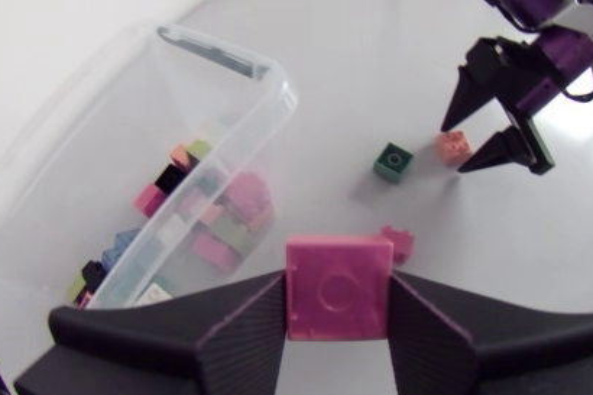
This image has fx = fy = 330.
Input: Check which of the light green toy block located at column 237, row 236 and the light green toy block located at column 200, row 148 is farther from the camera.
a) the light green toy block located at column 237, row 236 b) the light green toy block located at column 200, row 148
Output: b)
